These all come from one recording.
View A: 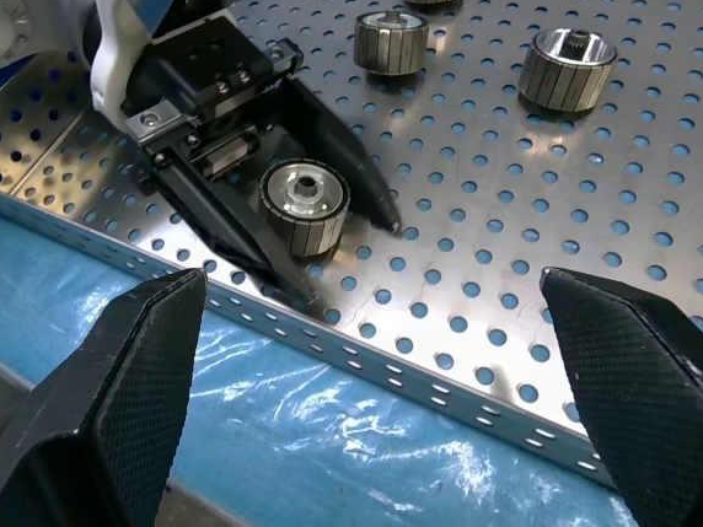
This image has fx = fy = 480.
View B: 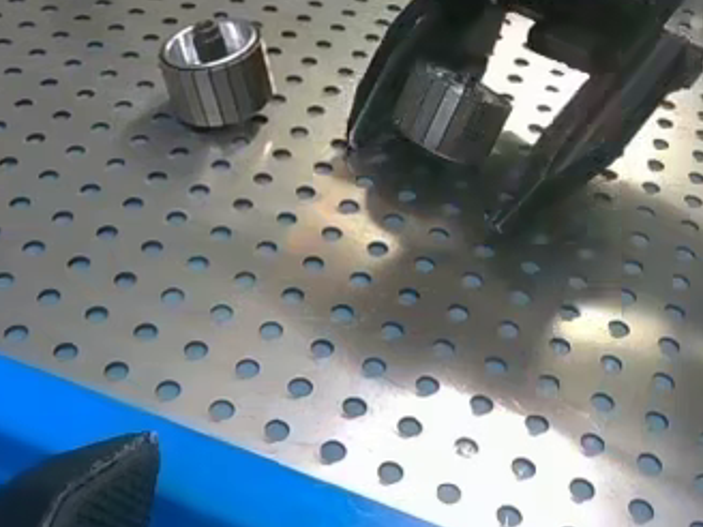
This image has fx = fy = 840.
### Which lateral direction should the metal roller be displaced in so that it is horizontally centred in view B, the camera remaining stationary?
right

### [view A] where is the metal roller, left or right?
right

